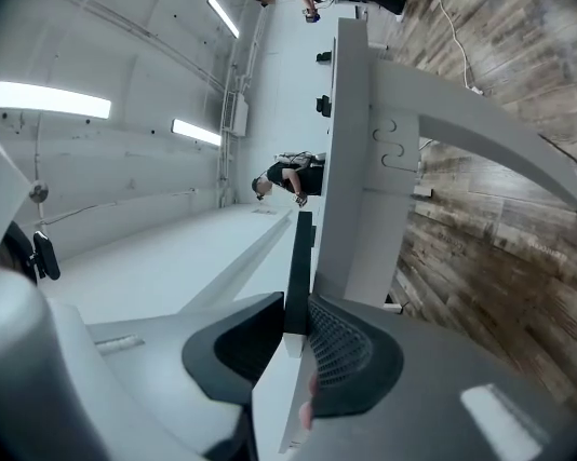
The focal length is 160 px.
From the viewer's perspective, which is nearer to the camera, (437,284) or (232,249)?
(437,284)

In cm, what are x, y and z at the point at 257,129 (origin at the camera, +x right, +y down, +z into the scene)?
(-78.1, -245.4, 352.2)

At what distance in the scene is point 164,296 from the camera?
92.3cm

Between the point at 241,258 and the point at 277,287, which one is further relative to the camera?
the point at 241,258

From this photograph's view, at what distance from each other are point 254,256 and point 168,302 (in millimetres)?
1058

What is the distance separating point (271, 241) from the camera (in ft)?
7.691

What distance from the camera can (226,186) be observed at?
3.652 metres

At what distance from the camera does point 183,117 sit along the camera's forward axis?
7.371ft

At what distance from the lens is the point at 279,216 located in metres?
3.119

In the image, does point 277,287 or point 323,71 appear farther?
point 323,71

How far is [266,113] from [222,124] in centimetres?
119.9

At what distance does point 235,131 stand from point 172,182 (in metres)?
1.755

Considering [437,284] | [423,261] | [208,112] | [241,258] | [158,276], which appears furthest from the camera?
[208,112]

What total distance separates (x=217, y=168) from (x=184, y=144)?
0.853 metres

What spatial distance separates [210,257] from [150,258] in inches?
24.00

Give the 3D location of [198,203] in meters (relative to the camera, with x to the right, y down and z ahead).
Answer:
(-1.811, -0.519, 3.036)

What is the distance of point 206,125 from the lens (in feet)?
9.403

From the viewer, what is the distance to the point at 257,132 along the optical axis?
11.636 feet

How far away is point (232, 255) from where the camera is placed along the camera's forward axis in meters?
1.557

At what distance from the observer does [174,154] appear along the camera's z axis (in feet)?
7.635

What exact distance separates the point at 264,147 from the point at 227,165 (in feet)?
3.203

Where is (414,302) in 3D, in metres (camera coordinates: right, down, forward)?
(0.850, 0.514, 0.894)

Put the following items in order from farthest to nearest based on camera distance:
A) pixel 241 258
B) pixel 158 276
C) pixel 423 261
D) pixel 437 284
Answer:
pixel 241 258 → pixel 158 276 → pixel 423 261 → pixel 437 284
